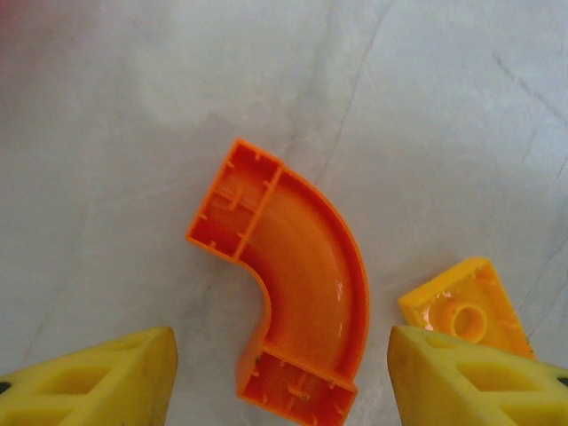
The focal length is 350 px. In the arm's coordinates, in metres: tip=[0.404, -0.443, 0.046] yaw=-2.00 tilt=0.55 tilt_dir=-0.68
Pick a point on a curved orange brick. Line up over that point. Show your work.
Curved orange brick: pixel (305, 302)
Spot straight below the gripper: (278, 339)
Gap right in the picture ≈ 0.009 m
Gap up in the picture ≈ 0.010 m
Picture right, in the arm's axes = (cos(yaw), sin(yaw)) = (cos(-2.00), sin(-2.00)) = (-0.416, -0.909)
Picture up, in the arm's axes = (-sin(yaw), cos(yaw)) = (0.909, -0.416)
Move = gap right * picture right + gap up * picture up = 0.009 * (-0.416, -0.909) + 0.010 * (0.909, -0.416) = (0.005, -0.012) m
New position = tip + move = (0.404, -0.443) + (0.005, -0.012) = (0.409, -0.455) m
Distance to move = sqrt(0.005^2 + (-0.012)^2) = 0.013 m
Lined up to begin with (within 0.02 m)? 0.013 < 0.02, so yes
